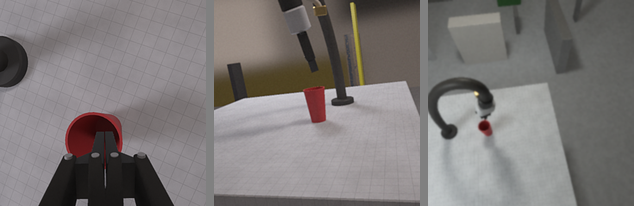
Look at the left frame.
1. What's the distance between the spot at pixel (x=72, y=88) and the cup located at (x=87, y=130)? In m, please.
The distance of the spot at pixel (x=72, y=88) from the cup located at (x=87, y=130) is about 0.086 meters.
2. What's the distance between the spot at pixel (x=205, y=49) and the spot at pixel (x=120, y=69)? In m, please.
The distance of the spot at pixel (x=205, y=49) from the spot at pixel (x=120, y=69) is about 0.133 meters.
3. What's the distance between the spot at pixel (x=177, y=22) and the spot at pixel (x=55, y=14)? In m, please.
The distance of the spot at pixel (x=177, y=22) from the spot at pixel (x=55, y=14) is about 0.204 meters.
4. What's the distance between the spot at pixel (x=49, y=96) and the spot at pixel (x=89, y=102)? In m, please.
The distance of the spot at pixel (x=49, y=96) from the spot at pixel (x=89, y=102) is about 0.075 meters.
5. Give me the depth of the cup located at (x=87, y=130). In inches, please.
Measured from the camera, the cup located at (x=87, y=130) is 10.7 inches away.
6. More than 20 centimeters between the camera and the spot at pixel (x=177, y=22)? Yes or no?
yes
